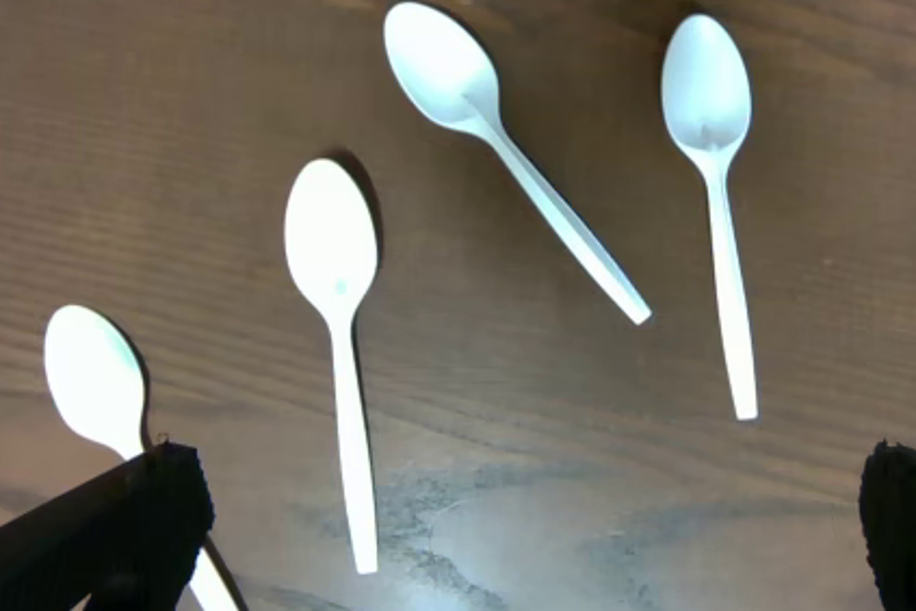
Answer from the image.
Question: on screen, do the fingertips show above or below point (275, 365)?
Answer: Below

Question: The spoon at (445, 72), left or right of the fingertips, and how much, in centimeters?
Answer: 3.4 cm left

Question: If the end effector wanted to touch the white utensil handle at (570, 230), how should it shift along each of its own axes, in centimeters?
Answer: 1.9 cm right / 5.8 cm down / 19.9 cm forward

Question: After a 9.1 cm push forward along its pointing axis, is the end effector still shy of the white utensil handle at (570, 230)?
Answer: Yes

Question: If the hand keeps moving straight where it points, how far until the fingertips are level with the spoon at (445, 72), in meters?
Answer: 0.231 m

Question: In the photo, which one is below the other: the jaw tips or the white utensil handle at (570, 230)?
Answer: The jaw tips

